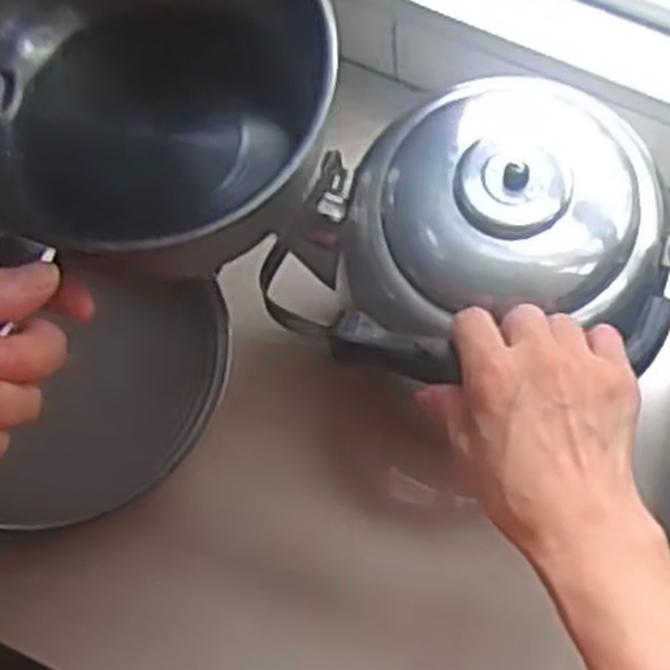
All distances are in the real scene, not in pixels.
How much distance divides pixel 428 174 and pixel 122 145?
17.3 centimetres

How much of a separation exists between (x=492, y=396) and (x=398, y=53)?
37.7cm

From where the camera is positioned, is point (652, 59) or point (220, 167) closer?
point (220, 167)

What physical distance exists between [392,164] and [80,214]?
0.600 ft

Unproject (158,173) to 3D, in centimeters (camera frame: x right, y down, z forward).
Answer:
(-7.6, -6.8, 44.5)

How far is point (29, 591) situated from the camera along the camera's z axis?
57.9cm

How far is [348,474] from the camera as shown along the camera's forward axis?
2.066ft

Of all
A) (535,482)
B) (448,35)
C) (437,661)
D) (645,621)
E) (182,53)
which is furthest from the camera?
(448,35)

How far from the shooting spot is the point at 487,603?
61.7cm

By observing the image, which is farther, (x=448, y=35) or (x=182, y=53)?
(x=448, y=35)

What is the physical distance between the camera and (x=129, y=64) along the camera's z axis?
0.437 m

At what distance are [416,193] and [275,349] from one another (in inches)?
5.54

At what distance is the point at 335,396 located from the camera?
0.623m

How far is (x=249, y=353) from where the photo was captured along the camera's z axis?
61.2 centimetres

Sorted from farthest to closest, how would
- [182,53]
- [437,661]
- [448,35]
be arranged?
[448,35], [437,661], [182,53]

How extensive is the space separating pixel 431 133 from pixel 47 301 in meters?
0.264

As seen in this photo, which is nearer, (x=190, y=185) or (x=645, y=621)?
(x=645, y=621)

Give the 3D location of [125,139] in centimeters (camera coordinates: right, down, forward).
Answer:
(-8.8, -8.0, 44.0)

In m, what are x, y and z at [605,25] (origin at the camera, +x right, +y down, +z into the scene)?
(0.171, -0.191, 0.645)

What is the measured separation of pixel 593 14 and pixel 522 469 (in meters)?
0.376

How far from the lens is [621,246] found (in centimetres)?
50.8

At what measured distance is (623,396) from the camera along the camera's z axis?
0.407 meters

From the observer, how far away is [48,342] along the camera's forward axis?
36.8 cm
